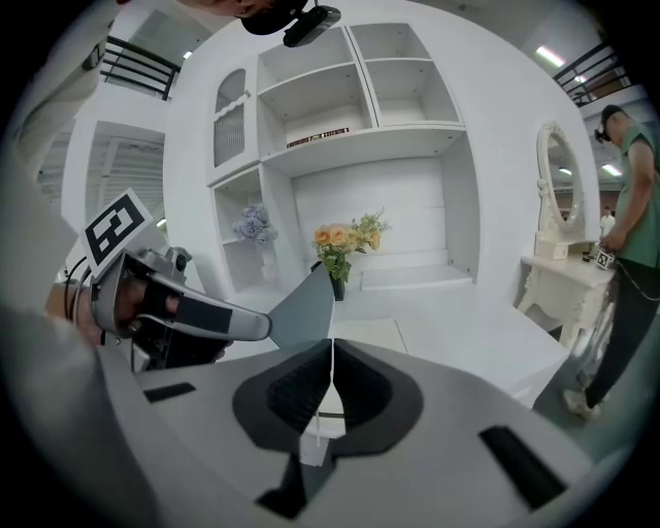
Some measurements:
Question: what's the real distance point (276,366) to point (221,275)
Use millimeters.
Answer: about 1201 millimeters

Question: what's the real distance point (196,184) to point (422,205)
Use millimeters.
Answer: about 1439 millimeters

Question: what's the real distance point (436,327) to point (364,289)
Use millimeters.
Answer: about 283 millimeters

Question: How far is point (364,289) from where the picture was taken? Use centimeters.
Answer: about 55 centimeters

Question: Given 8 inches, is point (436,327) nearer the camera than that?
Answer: nope

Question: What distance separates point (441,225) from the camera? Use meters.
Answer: about 0.63 meters

